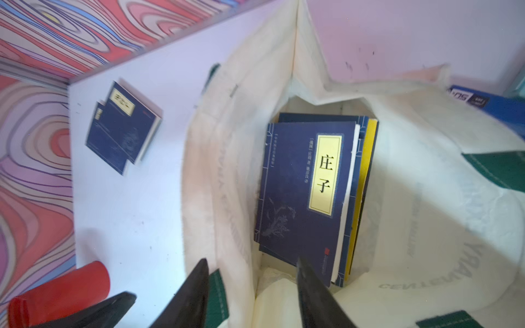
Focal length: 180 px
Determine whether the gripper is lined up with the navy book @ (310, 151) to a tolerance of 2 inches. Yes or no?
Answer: No.
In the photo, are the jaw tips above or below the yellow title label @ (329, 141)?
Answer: Below.
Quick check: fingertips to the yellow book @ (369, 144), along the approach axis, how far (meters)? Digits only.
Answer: 0.16
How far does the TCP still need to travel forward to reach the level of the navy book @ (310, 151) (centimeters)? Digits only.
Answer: 17
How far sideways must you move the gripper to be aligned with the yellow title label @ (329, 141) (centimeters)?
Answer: 10 to the right
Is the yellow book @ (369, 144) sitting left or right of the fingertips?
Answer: right
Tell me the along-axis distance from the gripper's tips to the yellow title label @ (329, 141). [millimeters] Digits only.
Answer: 165
